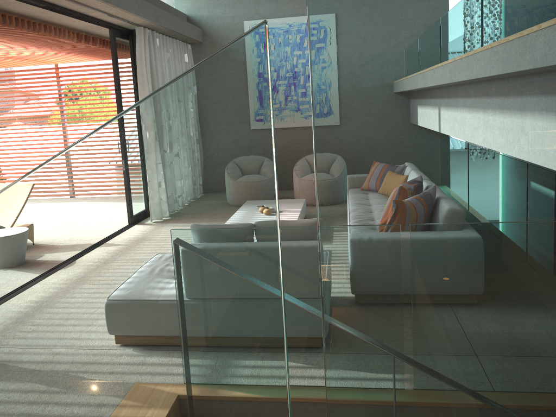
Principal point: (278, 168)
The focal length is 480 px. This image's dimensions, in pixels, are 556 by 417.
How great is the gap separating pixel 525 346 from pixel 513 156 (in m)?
0.21

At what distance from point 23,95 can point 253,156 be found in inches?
431

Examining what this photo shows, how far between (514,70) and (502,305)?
0.25m

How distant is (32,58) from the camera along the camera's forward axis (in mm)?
8681

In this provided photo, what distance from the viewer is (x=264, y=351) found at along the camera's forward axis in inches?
22.6

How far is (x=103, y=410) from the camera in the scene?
62 cm

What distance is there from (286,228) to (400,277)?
2.22 metres

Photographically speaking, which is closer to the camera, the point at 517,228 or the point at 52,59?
the point at 517,228

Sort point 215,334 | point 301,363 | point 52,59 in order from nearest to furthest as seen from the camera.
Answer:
1. point 215,334
2. point 301,363
3. point 52,59

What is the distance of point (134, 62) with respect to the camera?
7474 millimetres

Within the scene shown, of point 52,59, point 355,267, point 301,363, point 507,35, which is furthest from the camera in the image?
point 52,59

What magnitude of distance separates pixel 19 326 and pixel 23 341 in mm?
20

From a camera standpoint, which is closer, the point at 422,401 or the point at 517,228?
the point at 517,228

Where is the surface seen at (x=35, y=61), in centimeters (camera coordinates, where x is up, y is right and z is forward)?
(203, -464, 915)

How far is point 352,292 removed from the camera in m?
0.55

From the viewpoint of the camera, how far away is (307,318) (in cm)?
280

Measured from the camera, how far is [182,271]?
1.88ft

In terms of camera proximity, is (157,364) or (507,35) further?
(157,364)

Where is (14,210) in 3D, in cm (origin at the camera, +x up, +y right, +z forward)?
(-5, -33, 59)

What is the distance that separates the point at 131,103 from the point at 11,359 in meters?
7.25

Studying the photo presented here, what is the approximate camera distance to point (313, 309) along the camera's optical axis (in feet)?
8.50

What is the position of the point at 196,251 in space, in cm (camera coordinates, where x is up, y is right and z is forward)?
(-10, -10, 57)

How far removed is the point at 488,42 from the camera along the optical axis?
0.49m
